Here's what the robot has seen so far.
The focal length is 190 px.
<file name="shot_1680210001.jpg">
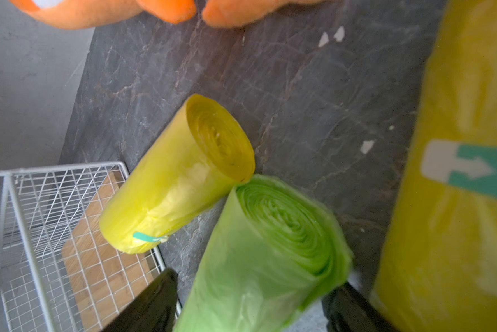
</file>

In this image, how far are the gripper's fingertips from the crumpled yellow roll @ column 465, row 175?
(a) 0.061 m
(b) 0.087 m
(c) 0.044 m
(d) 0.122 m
b
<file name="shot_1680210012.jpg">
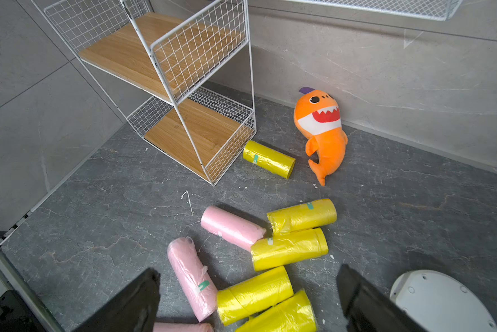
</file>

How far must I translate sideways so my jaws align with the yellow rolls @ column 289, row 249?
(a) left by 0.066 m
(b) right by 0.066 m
b
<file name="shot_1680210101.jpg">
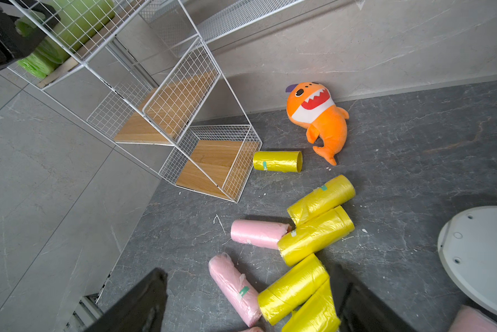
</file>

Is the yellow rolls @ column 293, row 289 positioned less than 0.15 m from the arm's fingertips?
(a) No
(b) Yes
a
